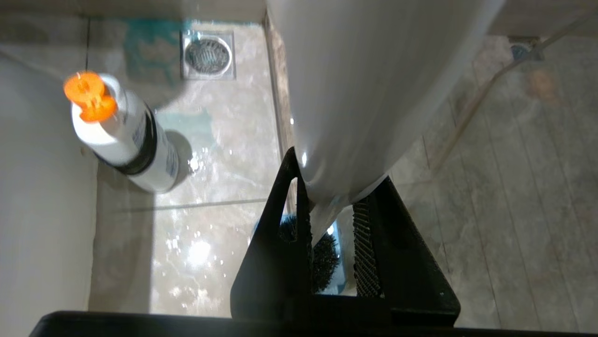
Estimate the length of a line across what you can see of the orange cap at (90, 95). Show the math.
True size ≈ 2.6 cm
Edge pixels: (77, 105), (104, 87)
Size in the image = √((104 - 77)² + (105 - 87)²) = 32 px
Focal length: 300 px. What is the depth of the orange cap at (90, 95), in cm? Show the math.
Distance = focal length × true size / size in the image = 300 × 2.6 / 32 = 24.4 cm
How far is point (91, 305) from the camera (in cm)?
44.0
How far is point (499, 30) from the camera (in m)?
0.73
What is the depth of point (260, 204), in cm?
52.6
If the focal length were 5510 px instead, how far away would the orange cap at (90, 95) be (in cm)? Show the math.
Distance = focal length × true size / size in the image = 5510 × 2.6 / 32 = 447.7 cm
